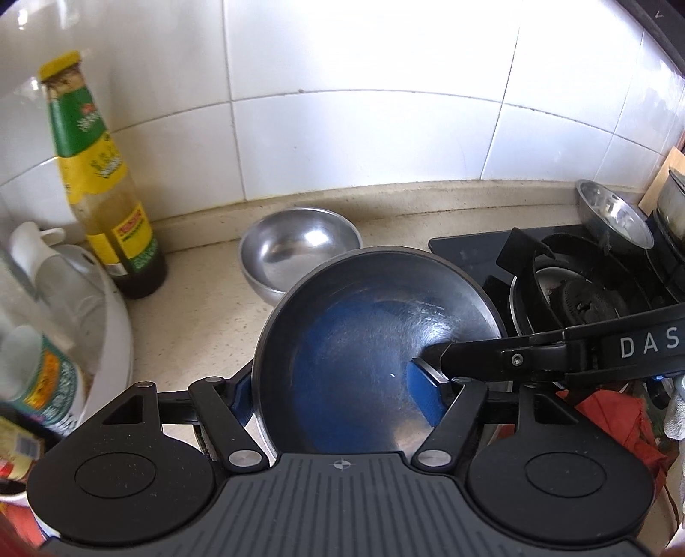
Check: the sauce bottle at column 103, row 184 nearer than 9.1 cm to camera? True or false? false
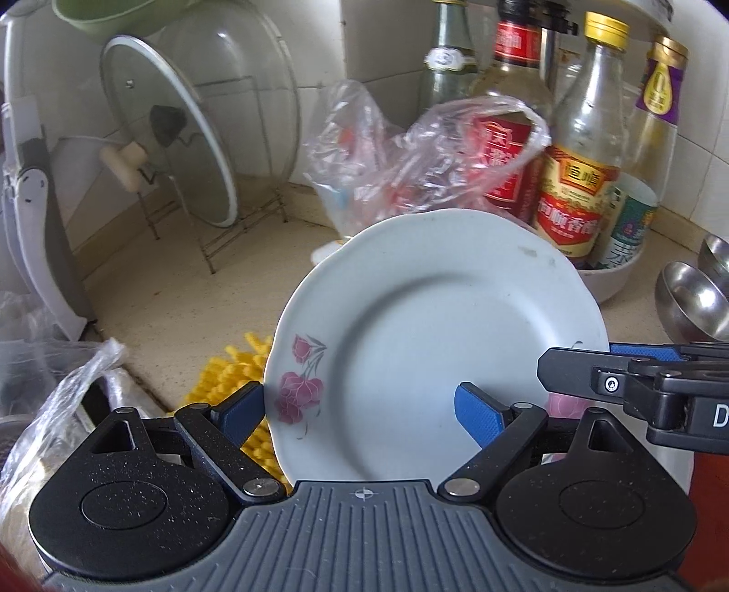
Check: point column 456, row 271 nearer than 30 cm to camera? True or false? true
